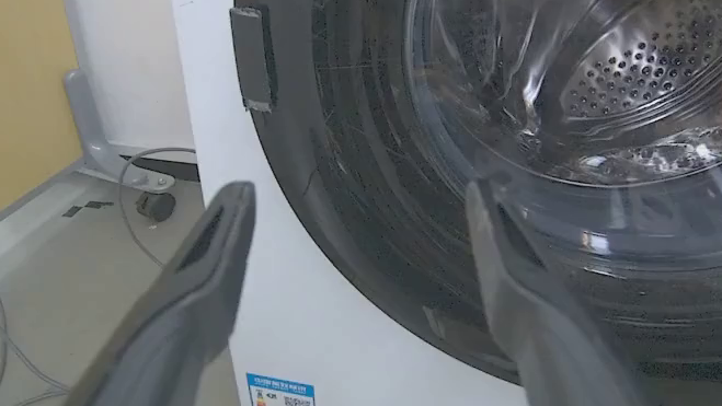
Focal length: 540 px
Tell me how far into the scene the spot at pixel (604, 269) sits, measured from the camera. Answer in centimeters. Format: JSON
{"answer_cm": 36.3}
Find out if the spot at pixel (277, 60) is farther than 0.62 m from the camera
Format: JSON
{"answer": false}
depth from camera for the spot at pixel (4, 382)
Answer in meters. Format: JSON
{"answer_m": 0.700}
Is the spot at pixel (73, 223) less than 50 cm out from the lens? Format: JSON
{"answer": false}
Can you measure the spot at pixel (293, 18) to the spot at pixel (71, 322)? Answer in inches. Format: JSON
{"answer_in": 26.7}
